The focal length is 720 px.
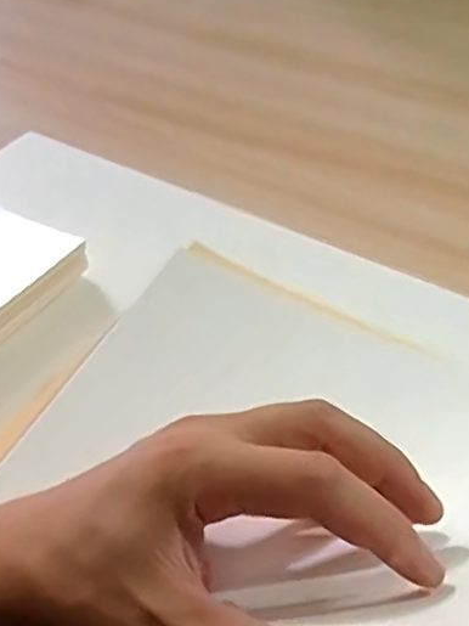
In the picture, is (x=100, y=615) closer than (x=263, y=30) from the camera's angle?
Yes

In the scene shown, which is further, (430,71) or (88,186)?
(430,71)

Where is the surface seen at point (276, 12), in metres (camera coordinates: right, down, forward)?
(0.052, -0.372, 0.871)

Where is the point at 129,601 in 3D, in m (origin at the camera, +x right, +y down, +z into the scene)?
(-0.034, 0.092, 0.235)

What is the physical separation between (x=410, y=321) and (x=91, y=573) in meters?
0.282

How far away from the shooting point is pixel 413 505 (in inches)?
10.50

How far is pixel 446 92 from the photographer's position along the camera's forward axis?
2.460 ft

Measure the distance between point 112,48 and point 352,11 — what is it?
31.1cm

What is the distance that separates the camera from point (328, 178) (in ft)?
2.170

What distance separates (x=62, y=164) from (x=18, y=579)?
43.2 cm

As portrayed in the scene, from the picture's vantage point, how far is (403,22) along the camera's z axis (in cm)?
86.2

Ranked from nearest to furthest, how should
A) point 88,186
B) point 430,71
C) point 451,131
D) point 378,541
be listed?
point 378,541 < point 88,186 < point 451,131 < point 430,71

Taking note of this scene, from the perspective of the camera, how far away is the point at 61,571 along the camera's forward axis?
241 millimetres

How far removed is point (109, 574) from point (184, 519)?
0.029 m

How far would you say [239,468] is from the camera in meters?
0.241

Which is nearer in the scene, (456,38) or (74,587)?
(74,587)

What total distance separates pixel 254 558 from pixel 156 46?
0.645m

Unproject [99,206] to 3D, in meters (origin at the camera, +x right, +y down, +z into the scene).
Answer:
(-0.108, -0.086, 0.565)

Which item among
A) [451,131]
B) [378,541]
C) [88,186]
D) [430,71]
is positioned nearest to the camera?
[378,541]

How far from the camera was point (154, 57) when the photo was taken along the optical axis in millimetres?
783

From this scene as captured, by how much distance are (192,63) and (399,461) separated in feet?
2.022

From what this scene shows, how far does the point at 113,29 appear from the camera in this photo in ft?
2.685

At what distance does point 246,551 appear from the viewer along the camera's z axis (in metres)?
0.305
